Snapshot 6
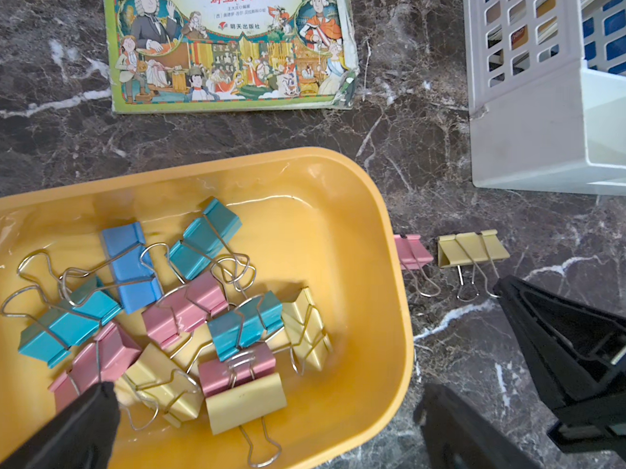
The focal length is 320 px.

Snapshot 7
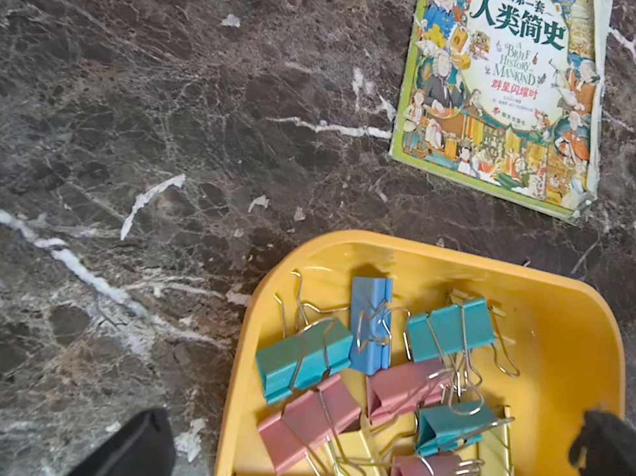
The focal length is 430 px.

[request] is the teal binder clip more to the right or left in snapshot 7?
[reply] right
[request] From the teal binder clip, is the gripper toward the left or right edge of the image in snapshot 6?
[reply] right
